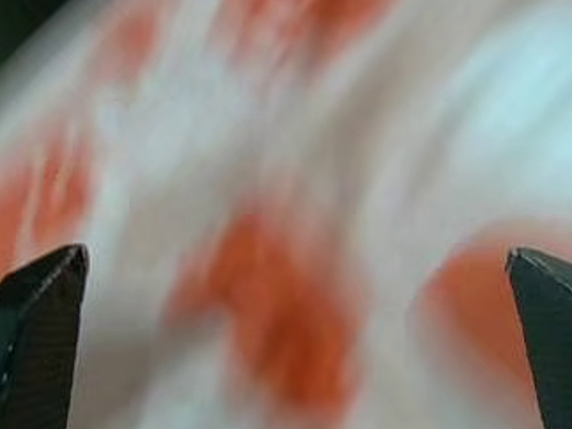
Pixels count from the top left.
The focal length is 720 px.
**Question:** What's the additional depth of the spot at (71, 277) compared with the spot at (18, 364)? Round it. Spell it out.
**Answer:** two centimetres

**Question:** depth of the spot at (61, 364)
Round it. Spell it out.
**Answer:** ten centimetres

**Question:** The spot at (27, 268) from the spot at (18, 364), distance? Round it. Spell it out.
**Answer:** two centimetres

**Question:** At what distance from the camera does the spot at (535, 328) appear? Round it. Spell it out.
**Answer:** eleven centimetres

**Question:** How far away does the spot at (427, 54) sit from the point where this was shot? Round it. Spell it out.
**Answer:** twenty-five centimetres

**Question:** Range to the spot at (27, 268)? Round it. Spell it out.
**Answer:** ten centimetres

